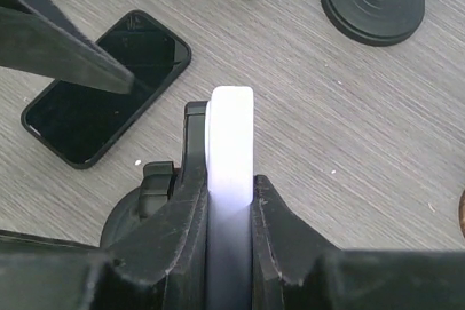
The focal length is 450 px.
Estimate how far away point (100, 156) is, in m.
0.372
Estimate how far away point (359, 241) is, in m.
0.384
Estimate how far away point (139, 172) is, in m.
0.378
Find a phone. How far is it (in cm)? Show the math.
Pixel: (73, 119)
Opposite edges: (48, 148), (164, 26)
Span in the image = √((164 - 48)² + (148 - 26)²) = 168 px
Actual span ≈ 14.9 cm
Distance from the camera = focal length × actual span / span in the image = 450 × 14.9 / 168 = 39.9 cm
